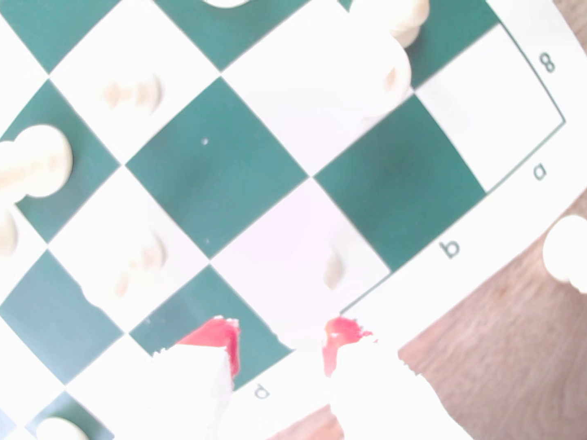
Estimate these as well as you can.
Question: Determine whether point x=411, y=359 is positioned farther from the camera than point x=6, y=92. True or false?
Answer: True.

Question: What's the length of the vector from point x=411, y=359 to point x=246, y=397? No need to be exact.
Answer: 5 centimeters.

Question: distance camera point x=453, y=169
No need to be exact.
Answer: 14 centimeters.

